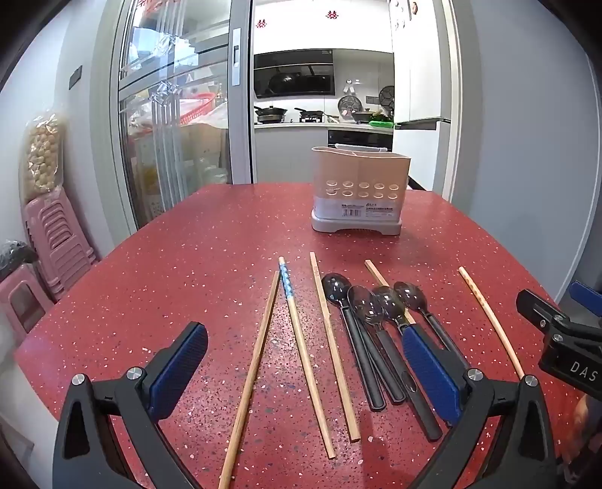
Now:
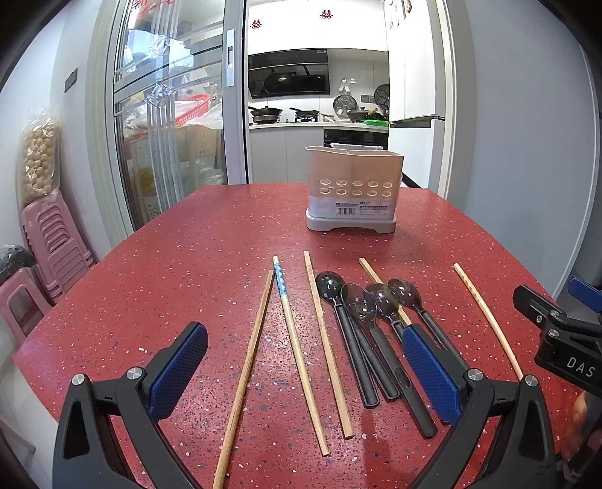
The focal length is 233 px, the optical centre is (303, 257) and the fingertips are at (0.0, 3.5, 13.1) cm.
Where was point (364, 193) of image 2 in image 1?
[370, 195]
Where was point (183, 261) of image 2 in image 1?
[187, 260]
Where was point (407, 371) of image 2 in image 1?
[413, 374]
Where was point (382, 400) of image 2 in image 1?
[388, 403]
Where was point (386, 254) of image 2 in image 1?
[392, 257]
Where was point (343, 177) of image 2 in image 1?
[350, 179]
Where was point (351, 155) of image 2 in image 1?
[358, 156]
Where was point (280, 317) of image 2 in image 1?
[286, 319]
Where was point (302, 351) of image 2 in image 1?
[308, 353]
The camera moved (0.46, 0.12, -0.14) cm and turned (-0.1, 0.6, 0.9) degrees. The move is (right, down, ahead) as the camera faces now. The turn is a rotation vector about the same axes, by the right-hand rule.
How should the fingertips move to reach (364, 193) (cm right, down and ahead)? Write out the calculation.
Match in image 1: (370, 195)
Lens distortion: small
With the camera's turn undone = (370, 195) rotated by (0.1, -0.6, -0.9) degrees = (366, 194)
Shift in x = 366 - 364 = 2 px, too small to triangulate
Depth ≈ 34.3 cm
Right of the camera ≈ 9.4 cm
Down from the camera ≈ -9.9 cm
From the fingertips = (right, down, depth) - fingertips = (9.4, -9.9, 34.3) - (0.0, 3.5, 13.1) = (9.4, -13.4, 21.2) cm
Is that point where the fingertips would close? no
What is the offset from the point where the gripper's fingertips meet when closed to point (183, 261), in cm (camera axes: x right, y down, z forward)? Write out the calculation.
Match in image 1: (187, 260)
Lens distortion: small
With the camera's turn undone = (187, 260) rotated by (0.1, -0.6, -0.9) degrees = (184, 261)
Shift in x = 184 - 183 = 1 px, too small to triangulate
Depth ≈ 30.6 cm
Right of the camera ≈ -17.5 cm
Down from the camera ≈ 0.6 cm
From the fingertips = (right, down, depth) - fingertips = (-17.5, 0.6, 30.6) - (0.0, 3.5, 13.1) = (-17.5, -2.9, 17.5) cm
Is that point where the fingertips would close? no
